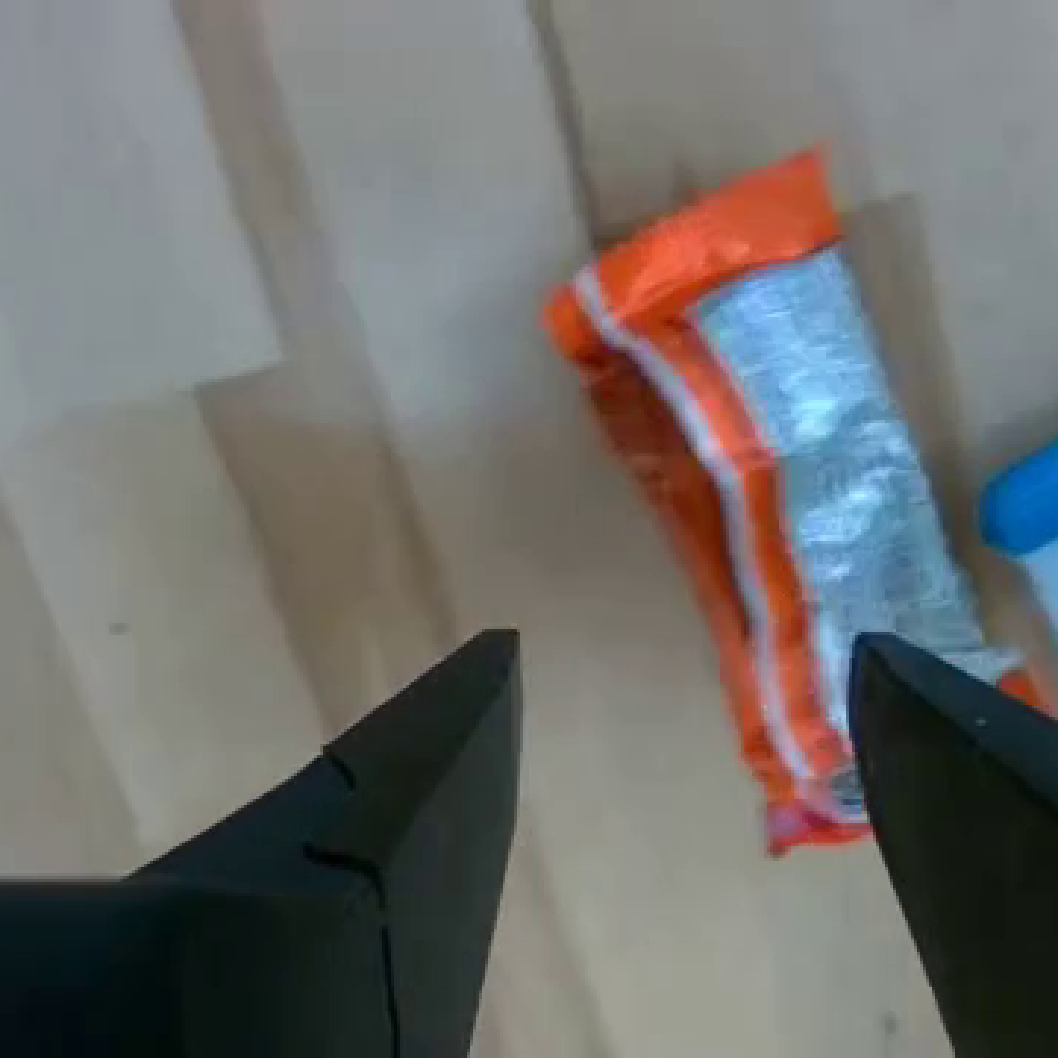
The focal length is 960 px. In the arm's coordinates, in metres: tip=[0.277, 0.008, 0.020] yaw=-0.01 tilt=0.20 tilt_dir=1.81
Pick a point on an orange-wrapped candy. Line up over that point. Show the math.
Orange-wrapped candy: pixel (789, 486)
Spot straight below the gripper: (707, 645)
Offset right in the picture ≈ 0.009 m
Offset up in the picture ≈ 0.021 m
Picture right, in the arm's axes = (cos(yaw), sin(yaw)) = (cos(-0.01), sin(-0.01)) = (1.000, -0.010)
Picture up, in the arm's axes = (-sin(yaw), cos(yaw)) = (0.010, 1.000)
Move = offset right · picture right + offset up · picture up = 0.009 · (1.000, -0.010) + 0.021 · (0.010, 1.000) = (0.009, 0.021) m
Target = tip + move = (0.277, 0.008) + (0.009, 0.021) = (0.286, 0.029) m
Length of the move = √(0.009² + 0.021²) = 0.023 m
Lined up to begin with (within 0.02 m)? 0.023 ≥ 0.02, so no
